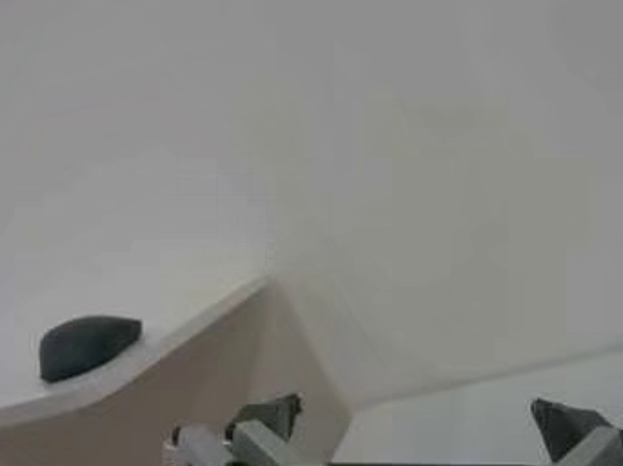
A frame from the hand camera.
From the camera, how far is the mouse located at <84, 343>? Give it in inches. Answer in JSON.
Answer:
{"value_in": 19.2}
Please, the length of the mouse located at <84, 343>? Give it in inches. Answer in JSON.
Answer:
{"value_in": 3.5}
